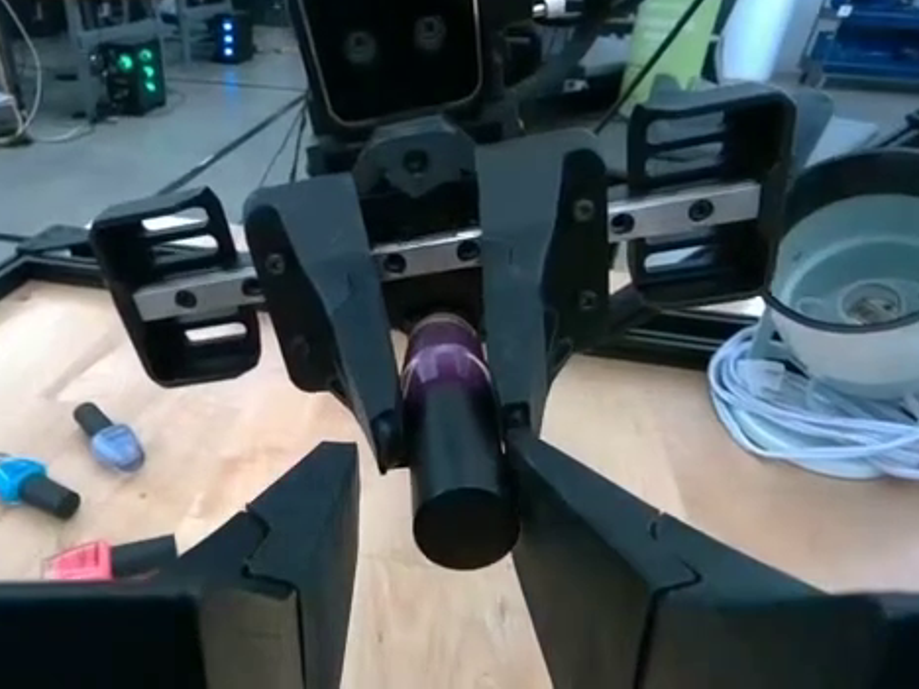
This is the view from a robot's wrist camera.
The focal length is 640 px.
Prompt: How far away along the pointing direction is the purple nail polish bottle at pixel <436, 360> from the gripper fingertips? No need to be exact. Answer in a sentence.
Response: In the pointing direction, the distance still to close between the jaws and the purple nail polish bottle at pixel <436, 360> is 0.02 m.

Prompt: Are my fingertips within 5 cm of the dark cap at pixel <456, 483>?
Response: Yes.

